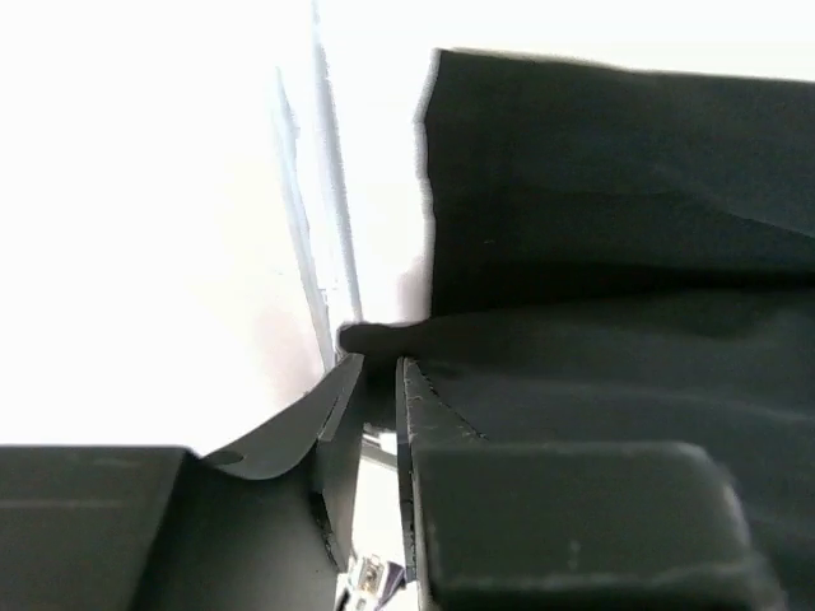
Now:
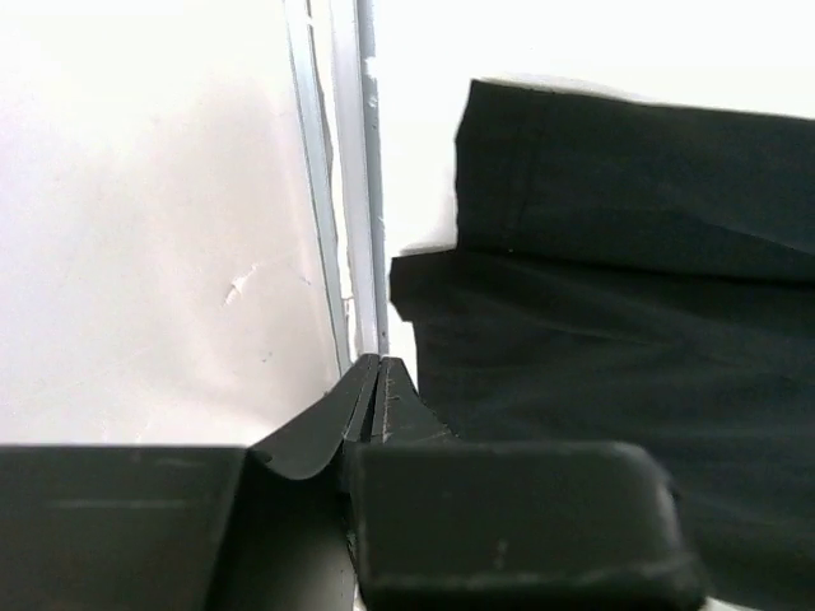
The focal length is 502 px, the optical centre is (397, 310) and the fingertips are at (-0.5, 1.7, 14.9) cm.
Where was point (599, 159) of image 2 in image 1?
[583, 138]
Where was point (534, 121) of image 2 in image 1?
[509, 95]
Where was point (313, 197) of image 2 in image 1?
[282, 184]
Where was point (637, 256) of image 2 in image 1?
[629, 246]
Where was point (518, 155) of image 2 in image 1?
[494, 136]
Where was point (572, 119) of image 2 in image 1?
[552, 91]
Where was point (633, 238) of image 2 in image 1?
[624, 226]
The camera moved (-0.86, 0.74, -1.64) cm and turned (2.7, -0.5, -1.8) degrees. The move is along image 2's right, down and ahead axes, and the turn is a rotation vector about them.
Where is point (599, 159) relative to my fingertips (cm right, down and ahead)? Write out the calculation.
In image 1: (583, 138)
Lens distortion: small
With the camera's turn undone = (583, 138) rotated by (-2.7, 0.5, 1.8) degrees = (590, 169)
Parallax in y = 169 - 159 = 10 px
Pixels from centre = 169 - 310 = -141 px
Depth = (focal length * move down - pixels from centre * move ahead) / parallax = (502 * 0.74 - (-141) * (-1.64)) / 10 = (371.48 - 231.24) / 10 = 140.24 / 10 = 14.0 cm
Right of the camera = (x - centre x) * depth / focal length = (599 - 397) * 14.0 / 502 = 5.6 cm
Down from the camera = (y - centre y) * depth / focal length = (159 - 310) * 14.0 / 502 = -4.2 cm
Offset = (right, down, depth) - fingertips = (5.6, -4.2, 14.0) - (-0.5, 1.7, 14.9) = (6.1, -5.9, -0.9) cm
Between the fingers? no
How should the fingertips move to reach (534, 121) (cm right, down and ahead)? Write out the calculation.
In image 1: (509, 95)
Lens distortion: small
With the camera's turn undone = (509, 95) rotated by (-2.7, 0.5, 1.8) degrees = (518, 126)
Parallax in x = 518 - 534 = -16 px
Pixels from centre = 518 - 397 = 121 px
Depth = (focal length * move right - pixels from centre * move ahead) / parallax = (502 * (-0.86) - 121 * (-1.64)) / (-16) = (-431.72 - (-198.44)) / (-16) = -233.28 / (-16) = 14.6 cm
Right of the camera = (x - centre x) * depth / focal length = (534 - 397) * 14.6 / 502 = 4.0 cm
Down from the camera = (y - centre y) * depth / focal length = (121 - 310) * 14.6 / 502 = -5.5 cm
Offset = (right, down, depth) - fingertips = (4.0, -5.5, 14.6) - (-0.5, 1.7, 14.9) = (4.5, -7.2, -0.3) cm
Between the fingers? no
